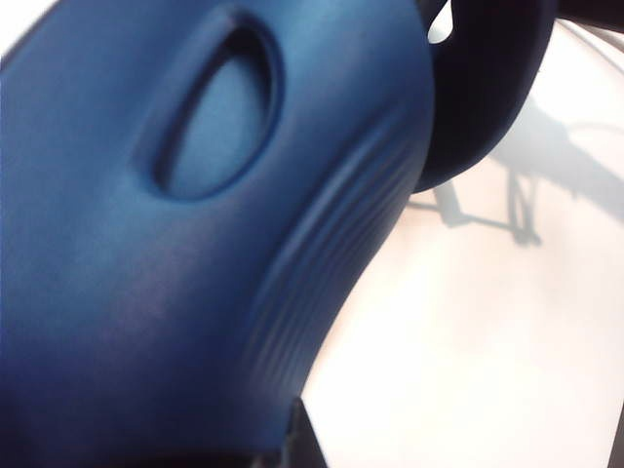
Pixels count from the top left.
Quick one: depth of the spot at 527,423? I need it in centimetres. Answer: 25.4 centimetres from the camera.
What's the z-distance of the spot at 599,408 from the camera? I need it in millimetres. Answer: 288 millimetres from the camera.
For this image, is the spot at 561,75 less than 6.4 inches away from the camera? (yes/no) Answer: No.
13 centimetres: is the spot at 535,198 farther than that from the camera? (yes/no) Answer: Yes.
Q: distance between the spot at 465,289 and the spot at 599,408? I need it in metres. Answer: roughly 0.129 metres
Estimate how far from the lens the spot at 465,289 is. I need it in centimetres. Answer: Its depth is about 25.9 centimetres.
